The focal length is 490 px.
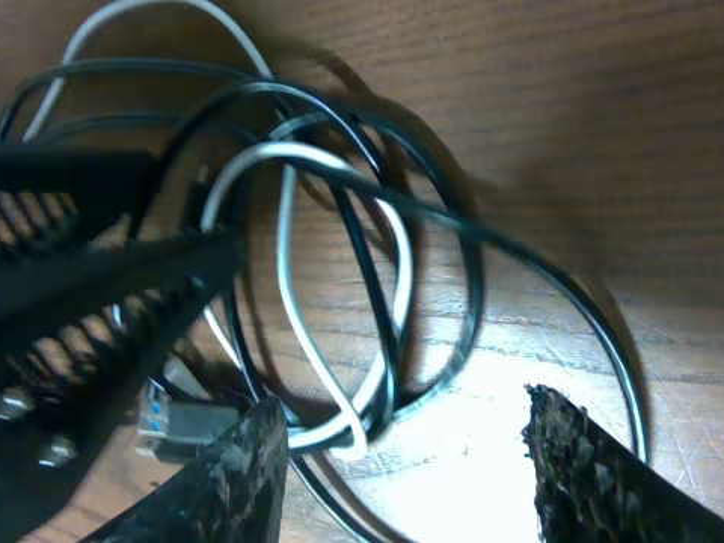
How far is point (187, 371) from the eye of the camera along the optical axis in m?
0.20

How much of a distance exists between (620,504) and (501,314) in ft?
0.27

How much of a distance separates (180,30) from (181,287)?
0.10m

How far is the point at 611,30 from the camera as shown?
117 mm

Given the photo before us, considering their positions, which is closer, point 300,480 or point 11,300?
point 11,300

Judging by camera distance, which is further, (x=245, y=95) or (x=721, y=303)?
(x=245, y=95)

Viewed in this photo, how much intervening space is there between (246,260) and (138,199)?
4.0 cm

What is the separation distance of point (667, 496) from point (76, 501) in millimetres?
266

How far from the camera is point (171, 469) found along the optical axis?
210 millimetres

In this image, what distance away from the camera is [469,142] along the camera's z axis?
0.14 m

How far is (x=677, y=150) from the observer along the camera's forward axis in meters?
0.11

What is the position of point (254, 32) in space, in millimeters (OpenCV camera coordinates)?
(-35, -78, 162)

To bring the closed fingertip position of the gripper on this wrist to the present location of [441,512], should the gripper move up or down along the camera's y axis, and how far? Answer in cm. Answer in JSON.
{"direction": "down", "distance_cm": 4.3}

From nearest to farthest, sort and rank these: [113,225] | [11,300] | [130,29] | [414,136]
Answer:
[11,300] → [414,136] → [113,225] → [130,29]

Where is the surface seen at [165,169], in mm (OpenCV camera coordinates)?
(-71, -37, 184)

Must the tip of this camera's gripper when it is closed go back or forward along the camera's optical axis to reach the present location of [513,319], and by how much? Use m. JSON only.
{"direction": "forward", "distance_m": 0.043}

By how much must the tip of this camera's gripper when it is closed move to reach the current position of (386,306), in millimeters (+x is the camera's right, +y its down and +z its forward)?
(1, -23, 59)

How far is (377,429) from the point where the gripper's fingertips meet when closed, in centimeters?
6.8

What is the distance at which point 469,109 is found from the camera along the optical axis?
135mm

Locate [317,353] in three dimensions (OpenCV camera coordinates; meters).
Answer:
(-0.015, 0.028, 0.166)

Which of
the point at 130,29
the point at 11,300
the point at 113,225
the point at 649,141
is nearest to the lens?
the point at 11,300

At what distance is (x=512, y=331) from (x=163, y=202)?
135 millimetres

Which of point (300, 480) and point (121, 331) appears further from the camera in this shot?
point (300, 480)

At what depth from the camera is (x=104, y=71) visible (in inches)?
7.62

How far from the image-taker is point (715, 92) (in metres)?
0.11

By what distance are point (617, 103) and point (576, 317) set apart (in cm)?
5.7

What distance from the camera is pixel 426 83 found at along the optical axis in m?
0.14
